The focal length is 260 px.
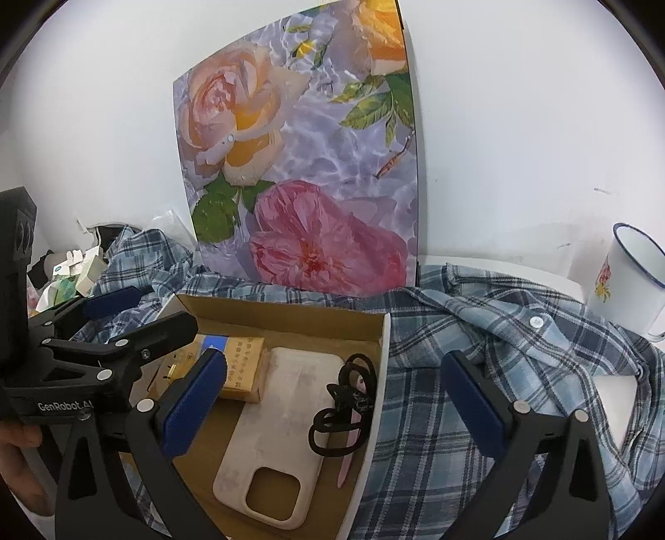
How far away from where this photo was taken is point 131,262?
31.4 cm

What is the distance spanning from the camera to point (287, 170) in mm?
220

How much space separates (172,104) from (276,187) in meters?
0.232

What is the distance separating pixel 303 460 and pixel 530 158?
0.324 metres

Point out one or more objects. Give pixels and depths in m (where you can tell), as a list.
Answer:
- phone case (274,424): 0.155 m
- plaid shirt (513,370): 0.132 m
- mug (624,287)

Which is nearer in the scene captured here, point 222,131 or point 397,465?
point 397,465

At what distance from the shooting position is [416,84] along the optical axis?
17.5cm

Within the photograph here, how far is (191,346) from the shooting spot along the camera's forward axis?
0.191 meters

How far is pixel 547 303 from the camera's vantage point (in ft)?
0.521

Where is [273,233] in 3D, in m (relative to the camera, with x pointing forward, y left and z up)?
(0.260, 0.061, 0.046)

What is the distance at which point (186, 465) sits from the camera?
0.136 m

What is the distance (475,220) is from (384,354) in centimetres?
18.8

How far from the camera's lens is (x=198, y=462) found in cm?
13.9

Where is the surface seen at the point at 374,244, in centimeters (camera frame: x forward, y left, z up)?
(21.9, -3.7, 2.8)

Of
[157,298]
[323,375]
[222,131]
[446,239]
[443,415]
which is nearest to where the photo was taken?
[443,415]

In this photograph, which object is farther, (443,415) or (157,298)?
(157,298)

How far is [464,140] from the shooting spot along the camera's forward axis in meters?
0.195

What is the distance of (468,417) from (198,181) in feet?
1.118
